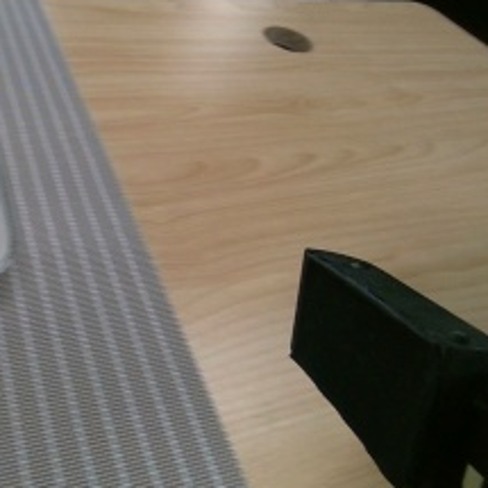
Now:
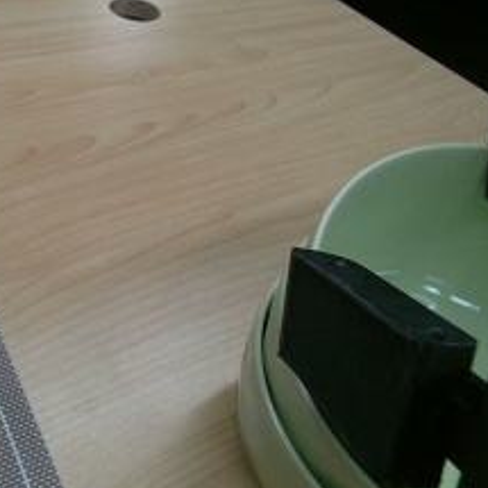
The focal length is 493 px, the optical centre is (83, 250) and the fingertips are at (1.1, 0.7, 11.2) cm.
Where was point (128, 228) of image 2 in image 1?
[295, 253]
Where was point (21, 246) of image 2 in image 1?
[198, 255]
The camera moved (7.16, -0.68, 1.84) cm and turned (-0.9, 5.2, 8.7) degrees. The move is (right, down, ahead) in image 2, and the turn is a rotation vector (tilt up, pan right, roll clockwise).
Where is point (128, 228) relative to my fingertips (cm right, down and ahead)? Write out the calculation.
Same point in image 1: (295, 253)
Lens distortion: small
With the camera's turn undone = (295, 253) rotated by (0.9, -5.2, -8.7) degrees = (242, 218)
Shift in x = 242 - 128 = 114 px
Pixels from centre = 242 - 83 = 159 px
Depth = (focal length · move right - pixels from centre · move ahead) / shift = (493 · 7.16 - 159 · 1.84) / 114 = (3529.88 - 292.56) / 114 = 3237.32 / 114 = 28.4 cm
Right of the camera = (x - centre x) · depth / focal length = (128 - 83) · 28.4 / 493 = 2.6 cm
Down from the camera = (y - centre y) · depth / focal length = (228 - 250) · 28.4 / 493 = -1.3 cm
Offset = (right, down, depth) - fingertips = (2.6, -1.3, 28.4) - (1.1, 0.7, 11.2) = (1.5, -2.0, 17.2) cm
Is that point where the fingertips would close? no
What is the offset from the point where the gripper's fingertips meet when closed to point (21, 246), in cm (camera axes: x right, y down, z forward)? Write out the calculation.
Same point in image 1: (198, 255)
Lens distortion: small
With the camera's turn undone = (198, 255) rotated by (0.9, -5.2, -8.7) degrees = (151, 233)
Shift in x = 151 - 21 = 130 px
Pixels from centre = 151 - 83 = 68 px
Depth = (focal length · move right - pixels from centre · move ahead) / shift = (493 · 7.16 - 68 · 1.84) / 130 = (3529.88 - 125.12) / 130 = 3404.76 / 130 = 26.2 cm
Right of the camera = (x - centre x) · depth / focal length = (21 - 83) · 26.2 / 493 = -3.3 cm
Down from the camera = (y - centre y) · depth / focal length = (246 - 250) · 26.2 / 493 = -0.2 cm
Offset = (right, down, depth) - fingertips = (-3.3, -0.2, 26.2) - (1.1, 0.7, 11.2) = (-4.4, -0.9, 15.0) cm
Is that point where the fingertips would close? no
